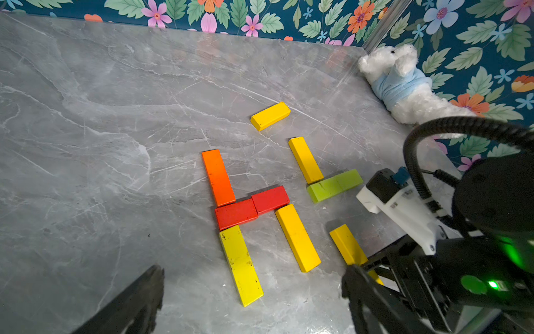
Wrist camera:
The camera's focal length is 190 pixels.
How wide is the yellow block located at column 240, row 261, so I know how far to open the claw (inches)?
1.1

At what distance from the camera does the yellow block located at column 240, row 261 appear (inches)?
9.7

